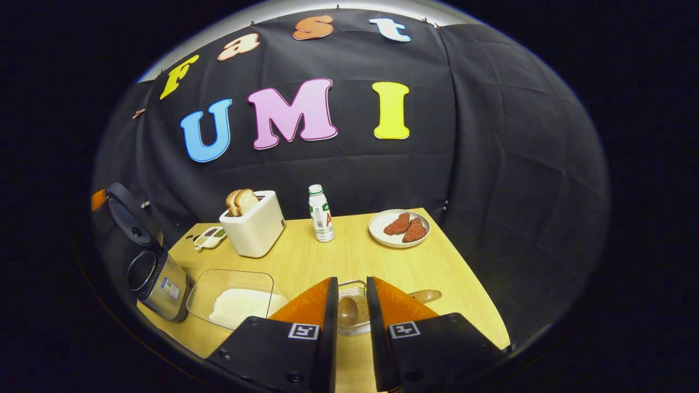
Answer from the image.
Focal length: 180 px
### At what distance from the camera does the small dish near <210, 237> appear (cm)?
The small dish near <210, 237> sits about 52.3 cm away.

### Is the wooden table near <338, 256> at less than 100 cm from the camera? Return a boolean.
True

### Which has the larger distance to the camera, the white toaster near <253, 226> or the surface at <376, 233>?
The surface at <376, 233> is the more distant one.

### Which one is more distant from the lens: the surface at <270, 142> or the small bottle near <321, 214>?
Farther: the surface at <270, 142>

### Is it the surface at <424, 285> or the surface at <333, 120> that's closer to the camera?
I'd say the surface at <424, 285>.

